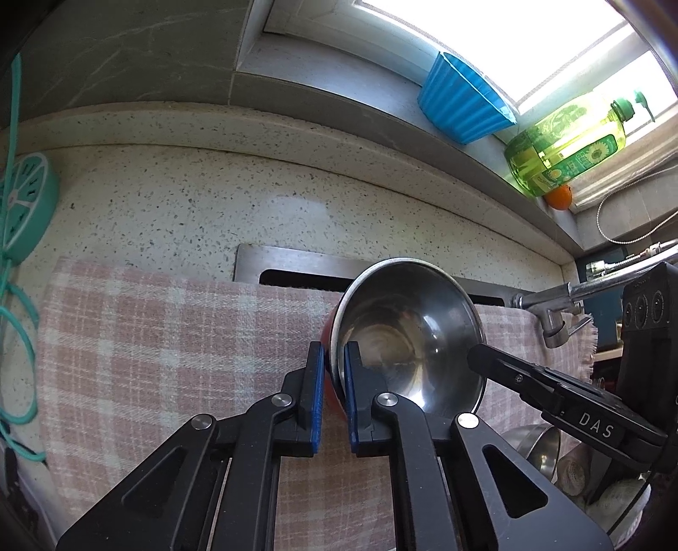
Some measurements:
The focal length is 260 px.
**Question:** depth from camera for the blue tub at 461,106
**Answer:** 0.186 m.

**Question:** Distance from camera: which is greater, the spot at 415,79 or the pink checked cloth at 148,347?
**Answer:** The spot at 415,79.

**Question:** does the steel bowl at 407,334 exceed 0.3 m in distance from the camera
Write 1 for yes and 0 for no.
**Answer:** 0

**Question:** What's farther from the viewpoint: the spot at 177,294 or the speckled counter at 169,203?
**Answer:** The speckled counter at 169,203.

**Question:** camera to the spot at 543,211 distance pls
**Answer:** 0.320 m.

